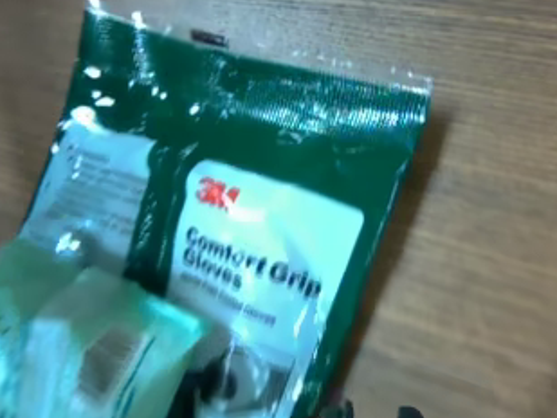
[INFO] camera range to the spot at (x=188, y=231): 8 inches
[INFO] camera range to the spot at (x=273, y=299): 7 inches
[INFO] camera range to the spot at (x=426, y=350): 7 inches
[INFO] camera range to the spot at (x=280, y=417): 7 inches
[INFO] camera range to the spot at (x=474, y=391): 6 inches
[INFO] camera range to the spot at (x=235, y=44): 9 inches
